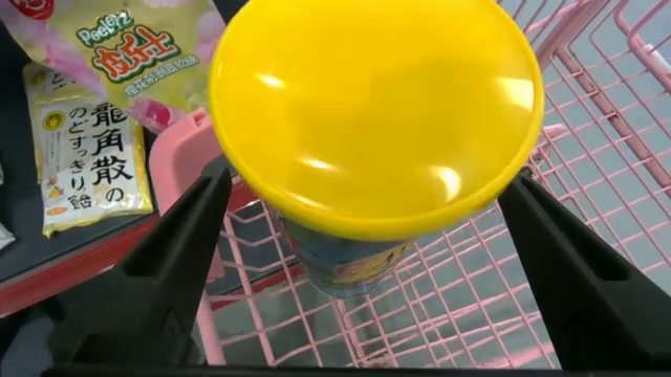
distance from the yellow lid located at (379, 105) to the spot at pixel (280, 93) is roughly 2 cm
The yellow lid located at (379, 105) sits 7 cm from the camera.
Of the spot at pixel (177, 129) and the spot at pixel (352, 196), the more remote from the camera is the spot at pixel (177, 129).
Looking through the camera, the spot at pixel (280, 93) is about 7 cm away.
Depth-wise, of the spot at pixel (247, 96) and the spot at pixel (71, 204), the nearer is the spot at pixel (247, 96).
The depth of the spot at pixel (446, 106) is 7 cm.
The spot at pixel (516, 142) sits 7 cm from the camera.
